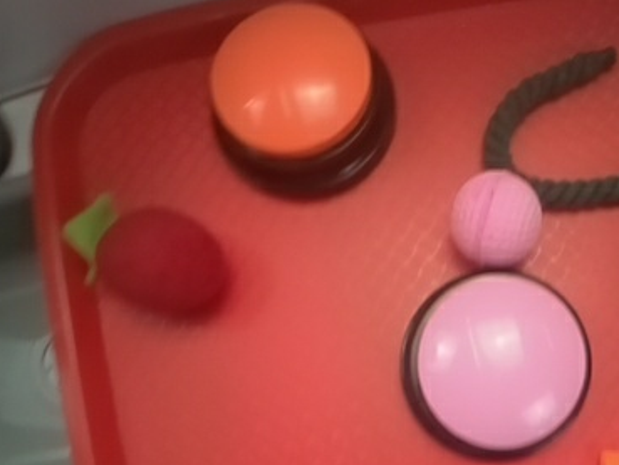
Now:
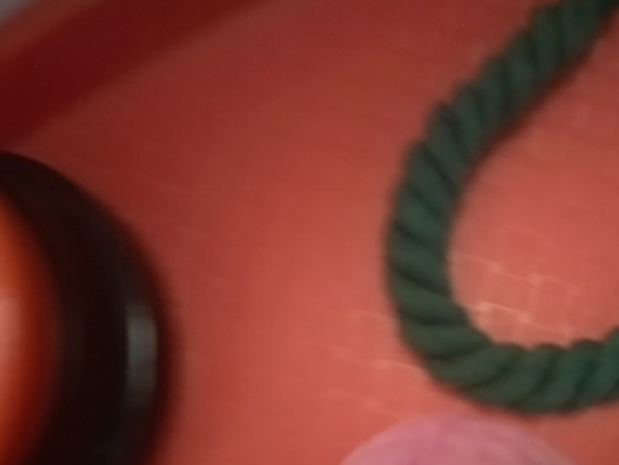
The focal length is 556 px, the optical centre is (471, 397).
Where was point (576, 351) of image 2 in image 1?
[544, 184]
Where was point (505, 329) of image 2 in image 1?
[524, 170]
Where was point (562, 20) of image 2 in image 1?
[587, 59]
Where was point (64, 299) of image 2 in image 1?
[377, 97]
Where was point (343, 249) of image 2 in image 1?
[472, 120]
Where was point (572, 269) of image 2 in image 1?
[558, 157]
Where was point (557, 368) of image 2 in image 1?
[538, 187]
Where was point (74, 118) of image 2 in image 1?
[379, 31]
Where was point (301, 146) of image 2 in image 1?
[469, 76]
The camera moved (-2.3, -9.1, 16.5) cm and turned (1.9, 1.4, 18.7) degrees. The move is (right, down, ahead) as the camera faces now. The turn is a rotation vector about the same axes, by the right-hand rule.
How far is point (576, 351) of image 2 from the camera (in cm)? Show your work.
Match in image 1: (544, 184)
Lens distortion: small
With the camera's turn undone = (544, 184) rotated by (-1.9, -1.4, -18.7) degrees = (462, 195)
Shift in y = 195 − 351 = -156 px
Pixels from centre = 195 − 397 = -202 px
Depth = (focal length × move down − pixels from centre × move ahead) / shift = (556 × (-9.1) − (-202) × 16.5) / (-156) = (-5059.6 − (-3333)) / (-156) = -1726.6 / (-156) = 11.1 cm
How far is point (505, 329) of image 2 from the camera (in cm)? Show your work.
Match in image 1: (524, 170)
Lens distortion: small
With the camera's turn undone = (524, 170) rotated by (-1.9, -1.4, -18.7) degrees = (438, 188)
Shift in y = 188 − 329 = -141 px
Pixels from centre = 188 − 397 = -209 px
Depth = (focal length × move down − pixels from centre × move ahead) / shift = (556 × (-9.1) − (-209) × 16.5) / (-141) = (-5059.6 − (-3448.5)) / (-141) = -1611.1 / (-141) = 11.4 cm
